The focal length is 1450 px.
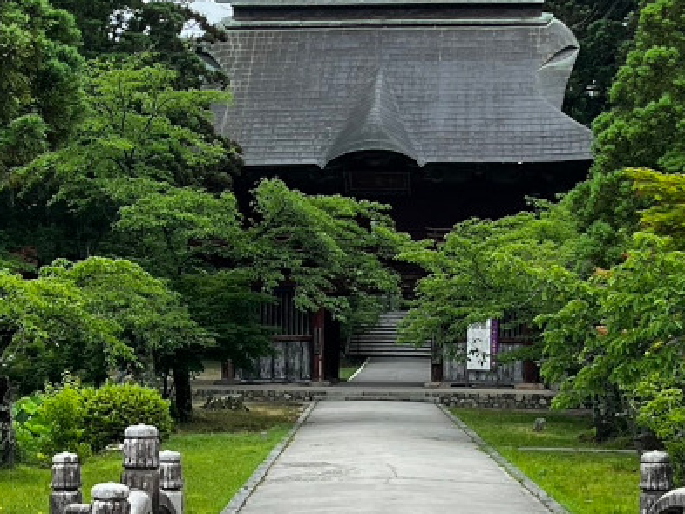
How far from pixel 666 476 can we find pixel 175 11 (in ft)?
85.2

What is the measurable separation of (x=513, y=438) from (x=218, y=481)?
23.9 feet

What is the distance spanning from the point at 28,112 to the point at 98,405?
20.7ft

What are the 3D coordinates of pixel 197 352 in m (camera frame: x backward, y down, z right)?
(-25.71, 1.69, -2.56)

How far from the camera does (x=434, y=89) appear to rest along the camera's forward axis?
3665 centimetres

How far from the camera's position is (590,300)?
40.1ft

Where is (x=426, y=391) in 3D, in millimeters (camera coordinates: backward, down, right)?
(-31468, 2882, 1796)

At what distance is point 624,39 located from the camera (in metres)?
44.4

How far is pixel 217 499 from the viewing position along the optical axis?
15.8 meters

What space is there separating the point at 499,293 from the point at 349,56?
15.3 metres

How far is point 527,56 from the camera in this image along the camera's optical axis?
37771 millimetres

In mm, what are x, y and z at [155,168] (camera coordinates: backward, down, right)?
(-25486, -1565, -3283)

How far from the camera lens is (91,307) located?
21.3m

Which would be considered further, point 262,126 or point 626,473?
point 262,126

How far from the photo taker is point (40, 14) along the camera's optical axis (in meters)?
15.0

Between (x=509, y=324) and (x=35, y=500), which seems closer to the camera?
(x=35, y=500)

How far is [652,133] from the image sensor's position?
21.0 meters

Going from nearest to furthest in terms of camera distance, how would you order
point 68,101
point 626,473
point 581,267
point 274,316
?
point 68,101
point 626,473
point 581,267
point 274,316

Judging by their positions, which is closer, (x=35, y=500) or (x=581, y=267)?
(x=35, y=500)

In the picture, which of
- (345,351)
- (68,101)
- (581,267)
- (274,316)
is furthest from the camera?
(345,351)

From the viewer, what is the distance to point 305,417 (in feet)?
86.9

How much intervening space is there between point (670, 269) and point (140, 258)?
641 inches

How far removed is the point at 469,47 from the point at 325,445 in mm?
19030
